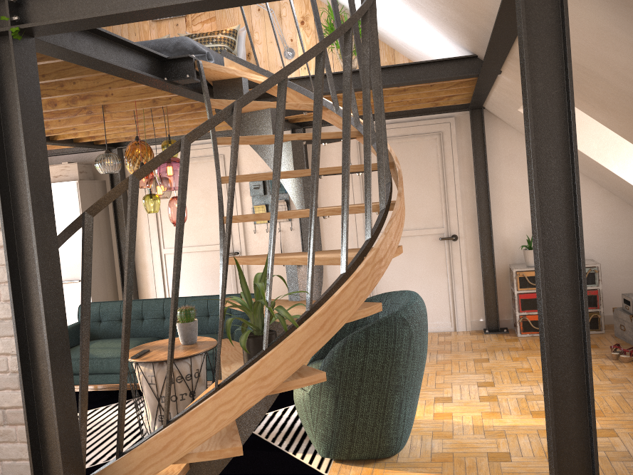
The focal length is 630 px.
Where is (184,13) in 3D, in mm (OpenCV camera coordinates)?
(-479, -808, 2273)

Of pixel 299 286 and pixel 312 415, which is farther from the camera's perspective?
pixel 312 415

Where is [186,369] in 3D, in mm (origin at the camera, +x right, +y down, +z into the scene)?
(-904, 919, 4418)

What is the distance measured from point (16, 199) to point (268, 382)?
1215 millimetres

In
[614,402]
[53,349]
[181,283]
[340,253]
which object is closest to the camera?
[53,349]

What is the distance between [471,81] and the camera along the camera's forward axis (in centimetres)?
497

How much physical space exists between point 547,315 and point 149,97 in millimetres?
3077

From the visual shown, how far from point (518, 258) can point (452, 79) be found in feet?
9.39

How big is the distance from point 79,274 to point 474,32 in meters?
5.17

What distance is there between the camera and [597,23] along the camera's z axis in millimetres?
2374

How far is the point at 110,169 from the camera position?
15.2ft

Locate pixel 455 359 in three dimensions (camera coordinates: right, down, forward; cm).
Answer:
(127, 112, 579)

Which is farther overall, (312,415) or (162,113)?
(162,113)

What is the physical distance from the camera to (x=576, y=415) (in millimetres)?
2067

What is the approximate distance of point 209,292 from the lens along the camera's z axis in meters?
7.40

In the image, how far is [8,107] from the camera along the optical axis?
2.38 meters

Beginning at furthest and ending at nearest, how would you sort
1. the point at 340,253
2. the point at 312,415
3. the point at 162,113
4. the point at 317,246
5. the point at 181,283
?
the point at 181,283
the point at 162,113
the point at 312,415
the point at 317,246
the point at 340,253

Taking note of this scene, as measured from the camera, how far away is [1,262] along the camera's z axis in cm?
250

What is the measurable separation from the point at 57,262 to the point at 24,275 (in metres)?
0.12

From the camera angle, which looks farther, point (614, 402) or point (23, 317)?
point (614, 402)

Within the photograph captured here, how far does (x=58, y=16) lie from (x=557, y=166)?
184 cm

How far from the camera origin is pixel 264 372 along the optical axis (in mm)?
2599

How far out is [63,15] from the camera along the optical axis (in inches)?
90.6
